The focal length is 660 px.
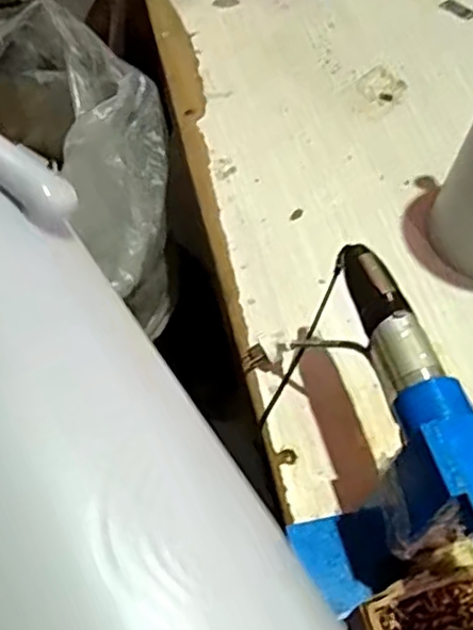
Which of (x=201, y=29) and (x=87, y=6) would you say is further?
(x=87, y=6)

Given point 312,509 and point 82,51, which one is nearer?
point 312,509

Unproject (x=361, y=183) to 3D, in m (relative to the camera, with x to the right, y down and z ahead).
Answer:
(0.149, -0.156, 0.805)

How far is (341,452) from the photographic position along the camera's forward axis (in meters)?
0.630

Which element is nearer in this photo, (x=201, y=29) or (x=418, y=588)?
(x=418, y=588)

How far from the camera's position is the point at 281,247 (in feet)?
2.444

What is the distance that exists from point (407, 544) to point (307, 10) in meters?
0.829

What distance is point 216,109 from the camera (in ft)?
2.873

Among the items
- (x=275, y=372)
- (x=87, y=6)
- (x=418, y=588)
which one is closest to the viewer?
(x=418, y=588)

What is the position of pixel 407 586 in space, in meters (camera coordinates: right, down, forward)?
(0.125, 0.199, 0.482)

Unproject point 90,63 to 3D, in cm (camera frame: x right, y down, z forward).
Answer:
(-22.0, -37.6, 100.5)

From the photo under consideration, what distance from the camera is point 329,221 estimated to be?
769 mm

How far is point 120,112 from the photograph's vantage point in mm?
912

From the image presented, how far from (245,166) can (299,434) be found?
0.356m

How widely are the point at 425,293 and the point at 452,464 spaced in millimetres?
325

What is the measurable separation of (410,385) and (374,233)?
12.43 inches

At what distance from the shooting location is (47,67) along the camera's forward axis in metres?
1.101

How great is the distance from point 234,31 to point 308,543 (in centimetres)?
73.4

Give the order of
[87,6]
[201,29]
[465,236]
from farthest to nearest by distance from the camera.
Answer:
[87,6], [201,29], [465,236]

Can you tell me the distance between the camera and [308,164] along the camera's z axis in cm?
81.9

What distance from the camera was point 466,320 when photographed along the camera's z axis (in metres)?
0.708

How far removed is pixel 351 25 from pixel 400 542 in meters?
0.802

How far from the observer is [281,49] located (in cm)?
95.7
